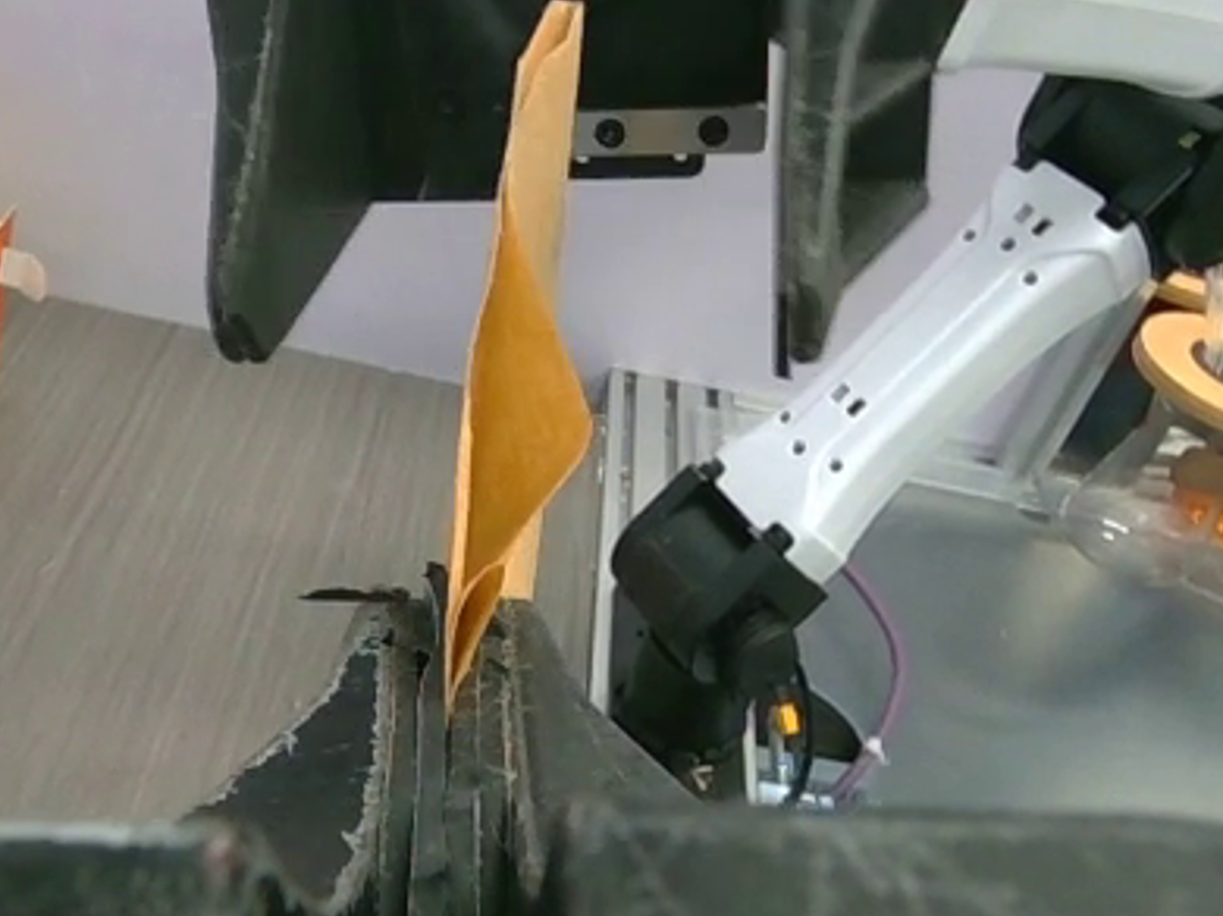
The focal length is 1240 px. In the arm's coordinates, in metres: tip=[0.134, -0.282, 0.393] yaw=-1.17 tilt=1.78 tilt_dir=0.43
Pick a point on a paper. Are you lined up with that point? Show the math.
Paper: pixel (525, 425)
Going straight down, the gripper lands at: (454, 621)
Error right in the image ~ 0.001 m
Error up in the image ~ -0.007 m (measured parallel to the ground, though from here the point appears above the landing spot)
Image right, in the arm's axes = (cos(yaw), sin(yaw)) = (cos(-1.17), sin(-1.17)) = (0.390, -0.921)
Image up, in the arm's axes = (-sin(yaw), cos(yaw)) = (0.921, 0.390)
Move = error right * image right + error up * image up = 0.001 * (0.390, -0.921) + (-0.007) * (0.921, 0.390) = (-0.006, -0.004) m
Target = tip + move = (0.134, -0.282) + (-0.006, -0.004) = (0.128, -0.286) m
Length of the move = sqrt((-0.006)**2 + (-0.004)**2) = 0.007 m
Lined up (within 0.02 m)? 0.007 < 0.02, so yes
